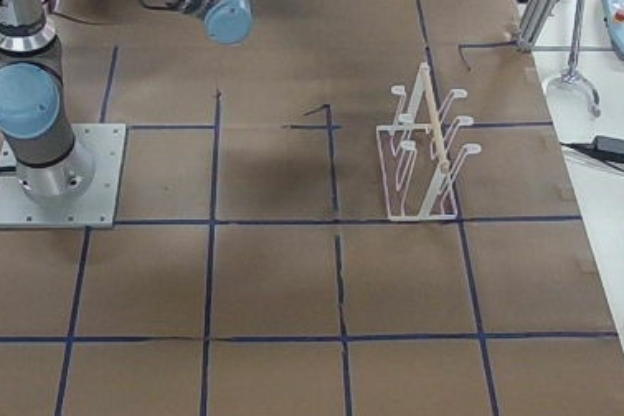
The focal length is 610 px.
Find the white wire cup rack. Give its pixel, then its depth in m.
(416, 189), 1.202 m
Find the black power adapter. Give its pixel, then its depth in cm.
(623, 151), 133.5 cm
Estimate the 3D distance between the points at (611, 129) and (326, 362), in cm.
89.7
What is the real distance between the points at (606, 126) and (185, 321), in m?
1.05
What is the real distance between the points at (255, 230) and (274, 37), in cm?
53.8
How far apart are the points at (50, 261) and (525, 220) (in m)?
0.91
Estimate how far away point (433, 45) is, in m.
1.41
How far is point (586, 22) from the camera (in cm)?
154.9
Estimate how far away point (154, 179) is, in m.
1.23
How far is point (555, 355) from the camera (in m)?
1.04
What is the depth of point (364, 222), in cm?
117.7
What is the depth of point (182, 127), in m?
1.30
